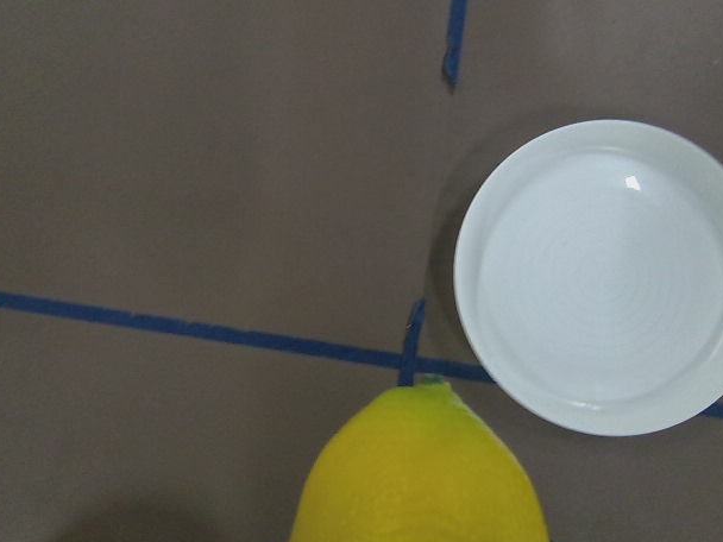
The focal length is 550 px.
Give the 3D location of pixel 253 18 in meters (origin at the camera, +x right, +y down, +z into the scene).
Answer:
(-0.066, -0.155, 0.339)

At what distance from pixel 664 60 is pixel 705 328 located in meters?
0.168

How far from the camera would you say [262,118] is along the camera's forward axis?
1.112 feet

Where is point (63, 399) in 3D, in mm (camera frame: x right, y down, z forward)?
(-181, 79, 338)

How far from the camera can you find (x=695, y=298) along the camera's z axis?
332 millimetres

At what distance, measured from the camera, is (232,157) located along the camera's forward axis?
339mm

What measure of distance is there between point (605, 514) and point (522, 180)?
213mm

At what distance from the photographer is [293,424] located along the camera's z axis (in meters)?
0.339

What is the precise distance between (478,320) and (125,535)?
251 millimetres

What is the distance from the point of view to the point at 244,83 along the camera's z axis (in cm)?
33.9

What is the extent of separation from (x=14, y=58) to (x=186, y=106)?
109 millimetres

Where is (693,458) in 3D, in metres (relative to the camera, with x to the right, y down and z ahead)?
(0.206, 0.116, 0.339)

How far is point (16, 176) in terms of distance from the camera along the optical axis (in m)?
0.337

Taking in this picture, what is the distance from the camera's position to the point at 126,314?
338 millimetres

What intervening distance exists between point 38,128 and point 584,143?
330 millimetres

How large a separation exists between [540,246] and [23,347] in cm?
32.0

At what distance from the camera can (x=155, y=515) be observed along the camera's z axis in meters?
0.338

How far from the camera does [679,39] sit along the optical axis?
34.1 cm
